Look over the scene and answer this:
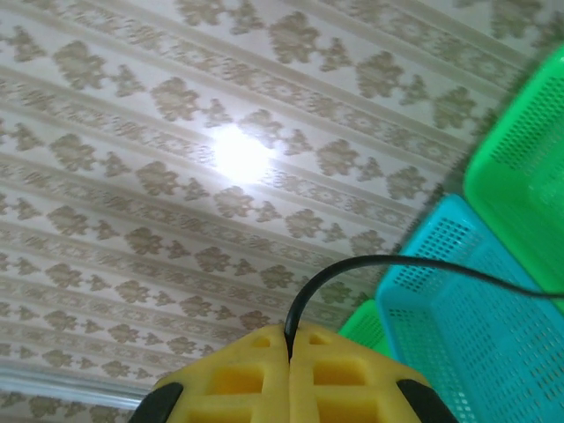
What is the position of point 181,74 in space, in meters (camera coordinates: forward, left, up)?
(0.496, 0.150, 0.198)

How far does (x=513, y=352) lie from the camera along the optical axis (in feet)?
1.597

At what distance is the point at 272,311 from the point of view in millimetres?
767

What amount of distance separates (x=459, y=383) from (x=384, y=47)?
0.529 m

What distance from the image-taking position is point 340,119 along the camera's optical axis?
0.540 m

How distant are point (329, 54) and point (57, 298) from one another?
0.719 meters

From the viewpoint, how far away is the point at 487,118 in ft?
1.788

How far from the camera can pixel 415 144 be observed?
22.26 inches

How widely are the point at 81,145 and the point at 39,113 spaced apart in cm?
7.1

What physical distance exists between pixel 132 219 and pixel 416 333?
0.552 meters

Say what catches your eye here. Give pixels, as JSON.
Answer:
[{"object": "black cable", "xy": [352, 262]}]

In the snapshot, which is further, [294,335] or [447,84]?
[447,84]

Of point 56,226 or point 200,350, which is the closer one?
point 56,226

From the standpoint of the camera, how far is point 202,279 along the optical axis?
2.326 feet

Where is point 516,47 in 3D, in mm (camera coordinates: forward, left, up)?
(490, -335, 236)

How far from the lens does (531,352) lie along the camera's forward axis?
1.518 ft

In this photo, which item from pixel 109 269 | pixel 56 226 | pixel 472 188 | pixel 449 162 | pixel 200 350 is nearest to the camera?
pixel 472 188

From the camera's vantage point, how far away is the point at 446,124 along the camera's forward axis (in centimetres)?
54.9
